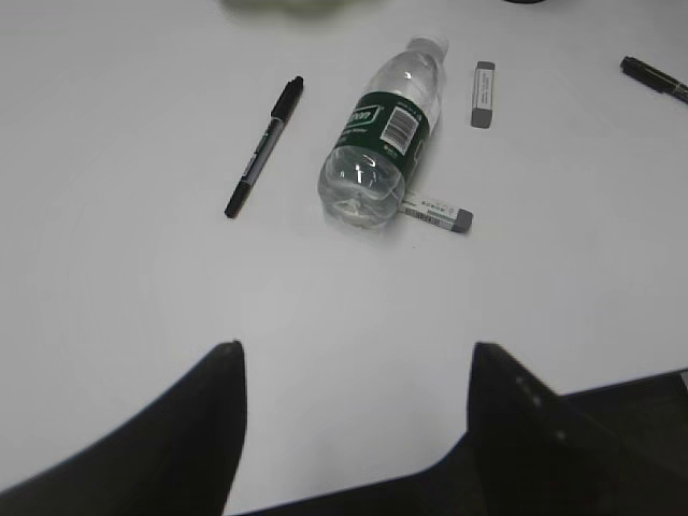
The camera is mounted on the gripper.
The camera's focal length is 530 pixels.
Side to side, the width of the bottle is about 57mm.
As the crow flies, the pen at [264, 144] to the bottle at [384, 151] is 107mm.
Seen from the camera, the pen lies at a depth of 406mm.
